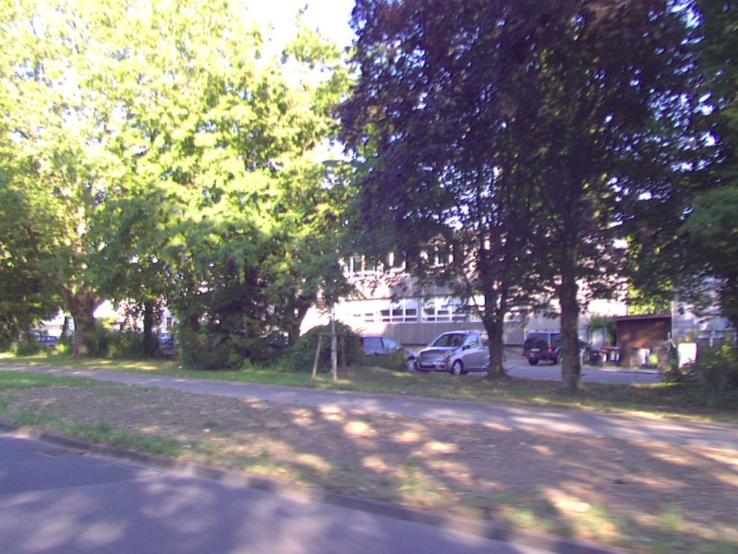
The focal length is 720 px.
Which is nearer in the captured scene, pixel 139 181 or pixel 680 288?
pixel 680 288

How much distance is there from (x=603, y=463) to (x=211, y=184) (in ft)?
68.9

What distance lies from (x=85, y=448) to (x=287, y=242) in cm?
1565

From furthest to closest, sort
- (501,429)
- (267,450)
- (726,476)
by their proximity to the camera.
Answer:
(501,429) → (267,450) → (726,476)

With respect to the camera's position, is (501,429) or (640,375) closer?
(501,429)

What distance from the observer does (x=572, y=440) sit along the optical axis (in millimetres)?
11971

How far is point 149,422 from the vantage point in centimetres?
1476

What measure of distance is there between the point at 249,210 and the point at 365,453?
17555mm

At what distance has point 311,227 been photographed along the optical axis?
28515 millimetres

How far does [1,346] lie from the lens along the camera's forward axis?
177 ft

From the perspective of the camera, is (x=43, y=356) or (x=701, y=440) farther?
(x=43, y=356)

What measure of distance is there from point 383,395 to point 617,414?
25.9ft

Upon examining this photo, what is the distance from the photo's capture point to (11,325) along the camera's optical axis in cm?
4816

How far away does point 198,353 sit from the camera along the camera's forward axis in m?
27.4

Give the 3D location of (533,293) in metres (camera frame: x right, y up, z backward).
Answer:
(4.06, -0.39, -17.88)

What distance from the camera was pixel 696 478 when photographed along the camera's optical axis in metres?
8.77

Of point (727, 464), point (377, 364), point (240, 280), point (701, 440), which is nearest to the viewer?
point (727, 464)

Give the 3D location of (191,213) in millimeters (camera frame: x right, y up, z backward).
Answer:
(-6967, 2395, -28482)

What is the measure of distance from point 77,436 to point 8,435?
3.80 feet

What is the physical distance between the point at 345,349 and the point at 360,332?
2807 centimetres

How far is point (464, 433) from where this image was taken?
1292 centimetres

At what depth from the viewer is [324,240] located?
1111 inches

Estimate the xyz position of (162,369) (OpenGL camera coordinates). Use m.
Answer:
(-10.80, -4.71, -37.43)
